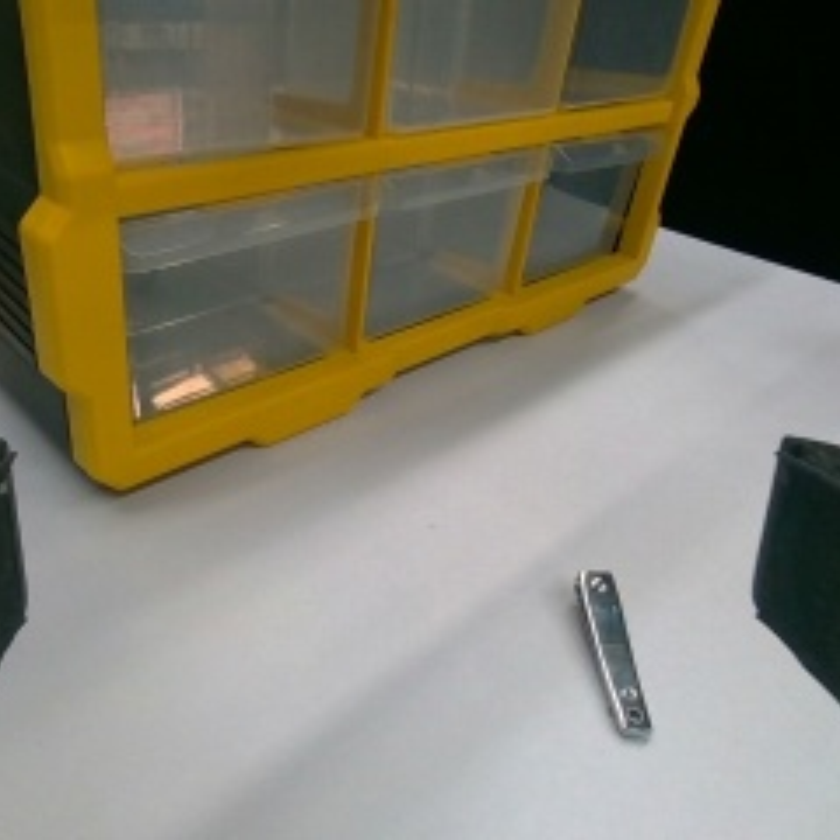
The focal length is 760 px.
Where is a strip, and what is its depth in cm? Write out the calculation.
Position in the image: (614, 649)
Opposite edges: (590, 572), (632, 739)
Size in pixels = sqrt((632 - 590)^2 + (739 - 572)^2) = 172 px
Physical size ≈ 5.5 cm
Depth = focal length * physical size / size in pixels = 760 * 5.5 / 172 = 24.3 cm
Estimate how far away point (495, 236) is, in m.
0.396
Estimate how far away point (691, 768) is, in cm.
21.0
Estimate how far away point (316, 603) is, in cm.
25.4
